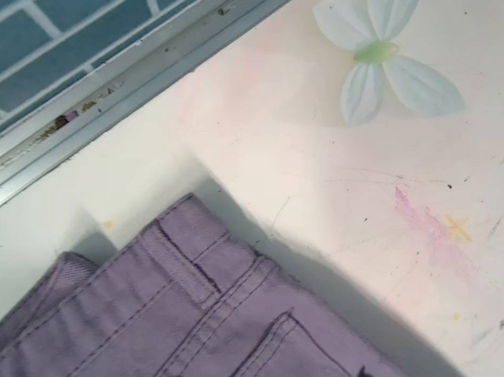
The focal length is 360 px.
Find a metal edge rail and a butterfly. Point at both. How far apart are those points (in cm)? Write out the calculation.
Metal edge rail: pixel (165, 56), depth: about 23.8 cm
Butterfly: pixel (362, 31), depth: about 25.0 cm
Difference in the image plane: about 13.5 cm
Depth difference = 25.0 - 23.8 = 1.2 cm
Straight-line distance = sqrt(difference in the image plane^2 + depth difference^2) = sqrt(13.5^2 + 1.2^2) = 13.6 cm
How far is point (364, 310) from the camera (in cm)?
23.1
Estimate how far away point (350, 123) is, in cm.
24.2
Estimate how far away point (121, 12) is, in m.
0.217
